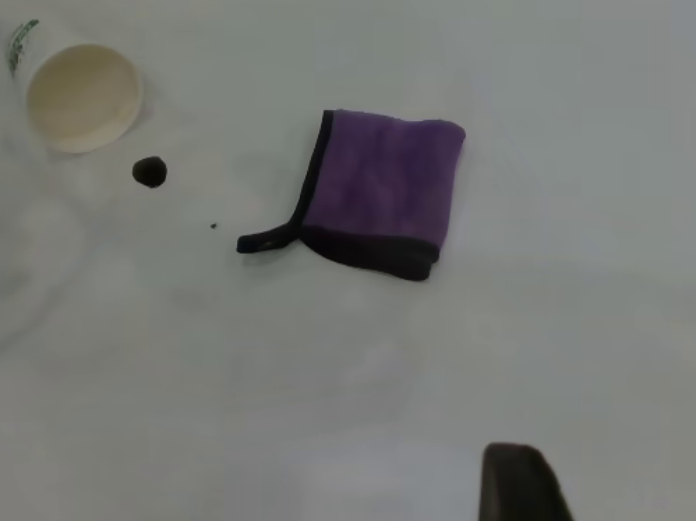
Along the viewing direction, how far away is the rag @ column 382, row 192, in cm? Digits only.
59.1
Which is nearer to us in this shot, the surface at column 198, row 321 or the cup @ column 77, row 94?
surface at column 198, row 321
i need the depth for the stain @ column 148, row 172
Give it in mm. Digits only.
631
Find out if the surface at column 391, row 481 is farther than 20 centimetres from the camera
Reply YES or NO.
YES.
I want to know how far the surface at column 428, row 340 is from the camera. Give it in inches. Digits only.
21.2
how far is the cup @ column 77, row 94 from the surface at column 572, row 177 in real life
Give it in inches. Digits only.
14.8
